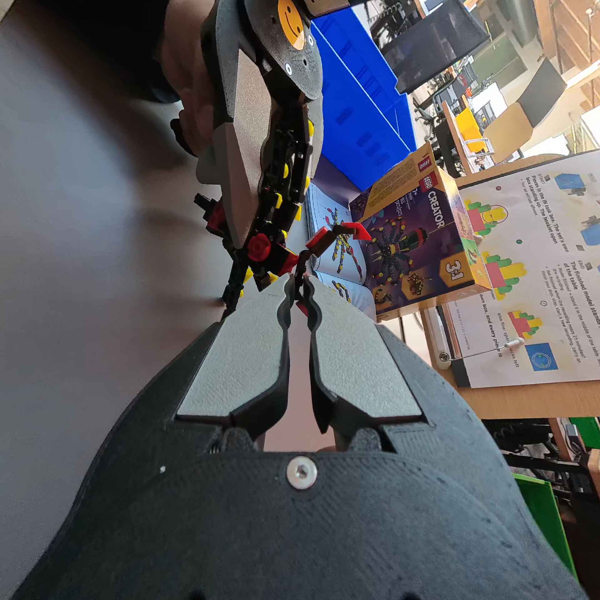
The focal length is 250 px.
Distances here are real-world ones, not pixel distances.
Please give distance of pixel (133, 567) from pixel (493, 257). Answer: 434 mm
In this picture, how far from the camera is pixel (379, 23)? Answer: 2943 mm
I'd like the distance from the camera to pixel (366, 69). Answer: 459 mm
I'm trying to figure out if pixel (357, 597) or pixel (493, 257) is closer to the camera. Which? Answer: pixel (357, 597)
i need the depth for pixel (133, 567) Answer: 39 mm
Which is nearer in depth, pixel (268, 282) or pixel (394, 330)? Answer: pixel (268, 282)
Can you measure pixel (366, 69) to pixel (268, 282)? Answer: 527 mm
